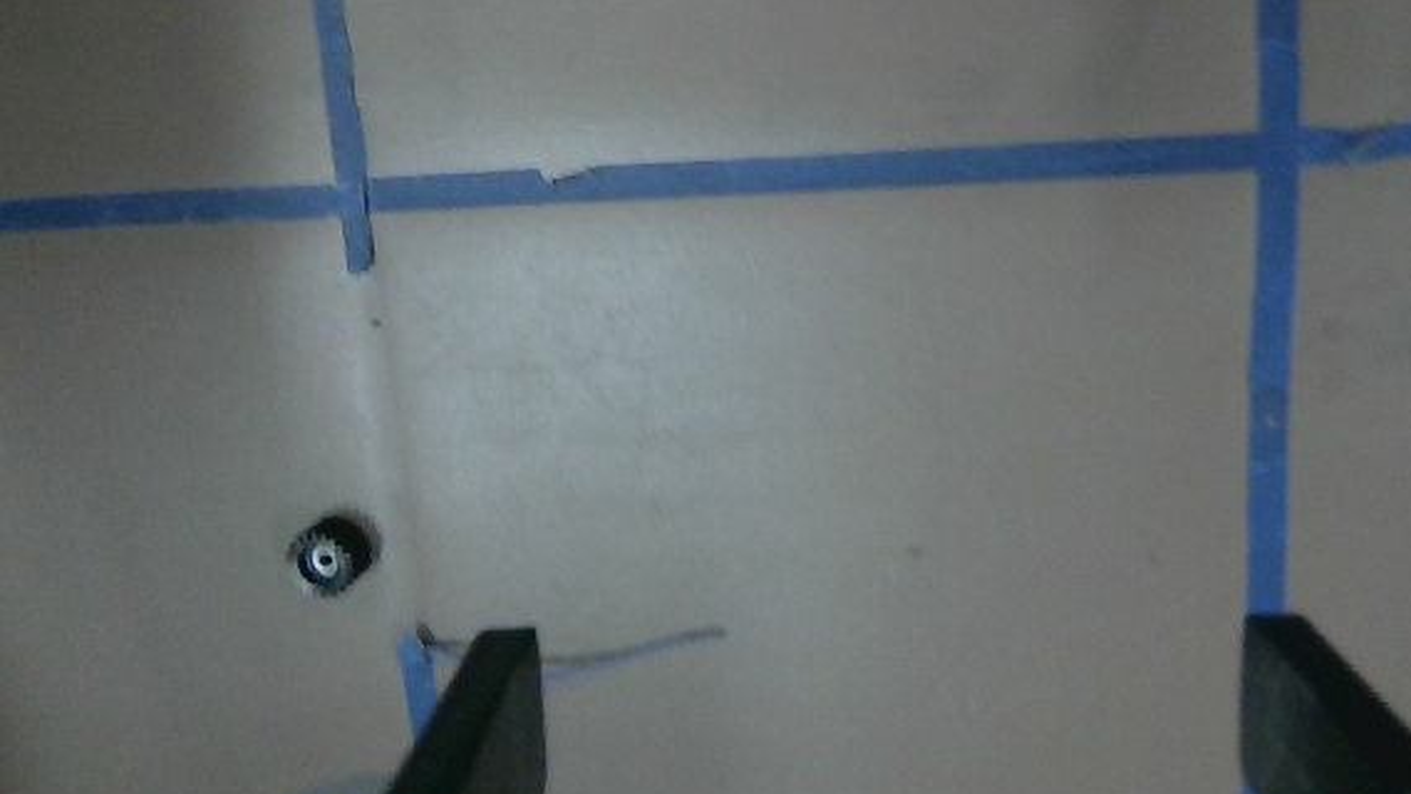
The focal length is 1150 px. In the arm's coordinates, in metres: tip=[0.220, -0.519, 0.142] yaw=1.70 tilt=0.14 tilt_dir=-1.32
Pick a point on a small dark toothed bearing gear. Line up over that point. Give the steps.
Small dark toothed bearing gear: at (333, 552)
Where the gripper would land: (925, 370)
Offset right in the picture ≈ -0.174 m
Offset up in the picture ≈ -0.057 m
Picture right, in the arm's axes = (cos(yaw), sin(yaw)) = (cos(1.70), sin(1.70)) = (-0.129, 0.992)
Picture up, in the arm's axes = (-sin(yaw), cos(yaw)) = (-0.992, -0.129)
Move = offset right · picture right + offset up · picture up = -0.174 · (-0.129, 0.992) + (-0.057) · (-0.992, -0.129) = (0.079, -0.165) m
Goal = tip + move = (0.220, -0.519) + (0.079, -0.165) = (0.299, -0.684) m
Length of the move = √(0.079² + (-0.165)²) = 0.183 m
Lined up before moving (within 0.02 m)? 0.183 ≥ 0.02, so no
